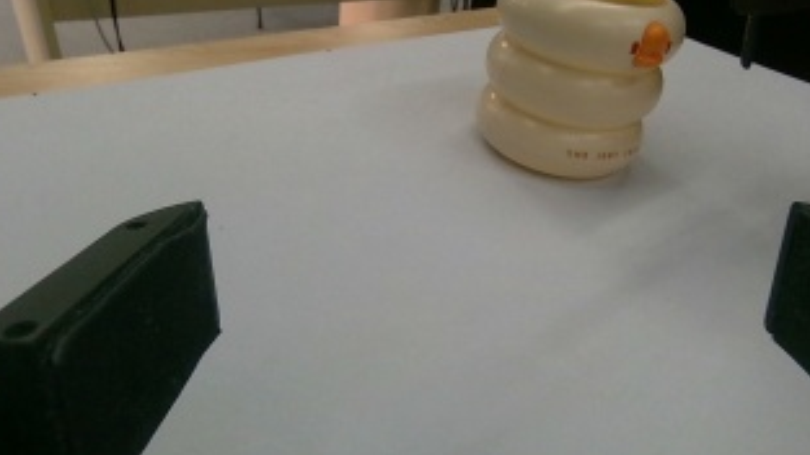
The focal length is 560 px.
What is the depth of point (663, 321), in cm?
24.2
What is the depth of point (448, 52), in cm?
48.0
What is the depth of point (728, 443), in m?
0.196
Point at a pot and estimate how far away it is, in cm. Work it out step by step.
Position in the image: (575, 73)
Edges: (488, 52), (661, 95)
Size in the image = √((661 - 488)² + (95 - 52)²) = 178 px
Real size ≈ 9.9 cm
Distance = focal length × real size / size in the image = 560 × 9.9 / 178 = 31.1 cm
